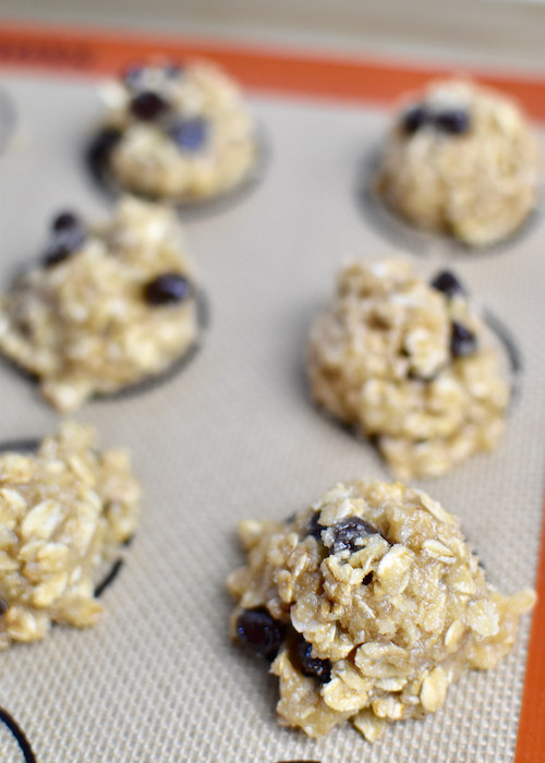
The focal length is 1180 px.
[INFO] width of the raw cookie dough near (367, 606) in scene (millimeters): 50
